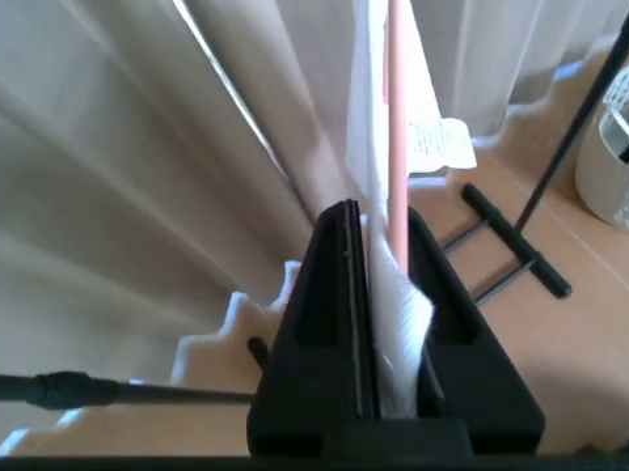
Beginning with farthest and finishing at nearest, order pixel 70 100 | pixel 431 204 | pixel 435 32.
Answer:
pixel 431 204
pixel 435 32
pixel 70 100

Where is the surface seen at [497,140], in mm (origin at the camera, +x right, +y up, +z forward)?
(574, 299, 1316)

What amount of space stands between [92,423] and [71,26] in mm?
1193

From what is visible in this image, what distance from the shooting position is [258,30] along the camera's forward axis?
1.874ft

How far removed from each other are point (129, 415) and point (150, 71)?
107.5 centimetres

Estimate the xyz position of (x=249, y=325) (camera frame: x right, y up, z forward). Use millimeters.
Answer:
(-190, -266, 1284)

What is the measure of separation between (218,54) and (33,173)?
28.6 centimetres

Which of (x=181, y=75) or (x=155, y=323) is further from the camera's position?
(x=155, y=323)

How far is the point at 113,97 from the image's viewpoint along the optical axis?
1.865ft

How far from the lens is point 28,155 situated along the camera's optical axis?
545 mm

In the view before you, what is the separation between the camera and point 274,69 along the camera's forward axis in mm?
634

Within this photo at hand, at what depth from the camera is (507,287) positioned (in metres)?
1.142

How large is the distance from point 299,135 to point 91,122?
338mm

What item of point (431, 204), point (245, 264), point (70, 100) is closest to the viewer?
point (70, 100)

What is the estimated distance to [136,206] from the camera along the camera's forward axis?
0.706m

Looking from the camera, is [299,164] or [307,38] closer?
[307,38]

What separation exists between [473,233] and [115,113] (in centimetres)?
97.2

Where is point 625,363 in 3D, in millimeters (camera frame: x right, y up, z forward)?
(763, -314, 1004)

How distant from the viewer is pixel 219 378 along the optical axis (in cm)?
124.5

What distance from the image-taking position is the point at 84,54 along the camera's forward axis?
0.512 m

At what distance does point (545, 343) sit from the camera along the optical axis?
1067 millimetres

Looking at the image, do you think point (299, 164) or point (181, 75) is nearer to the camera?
point (181, 75)

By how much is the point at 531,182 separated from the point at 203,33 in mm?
1061
